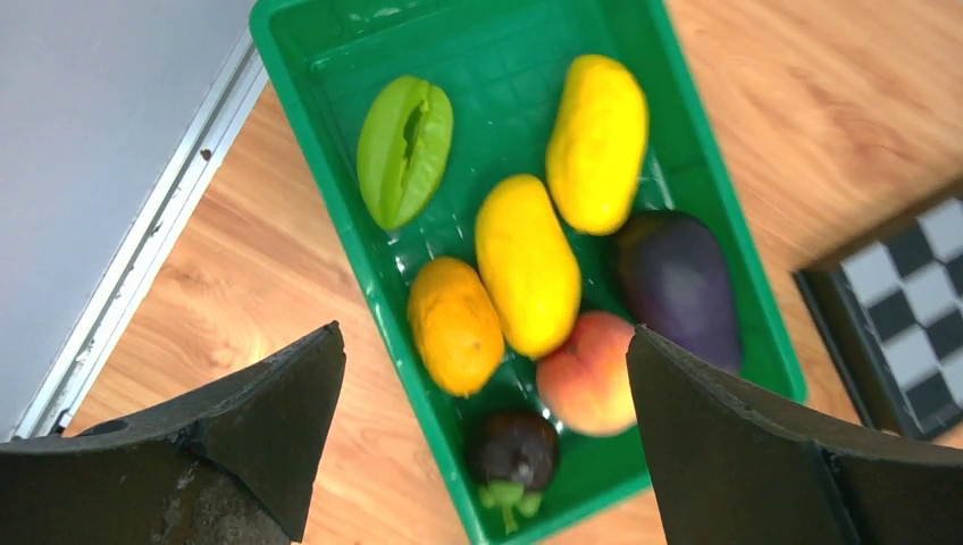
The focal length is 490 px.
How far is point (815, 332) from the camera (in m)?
0.396
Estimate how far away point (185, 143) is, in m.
0.361
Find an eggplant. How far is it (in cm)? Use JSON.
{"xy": [670, 261], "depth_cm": 30.4}
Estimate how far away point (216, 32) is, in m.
0.335
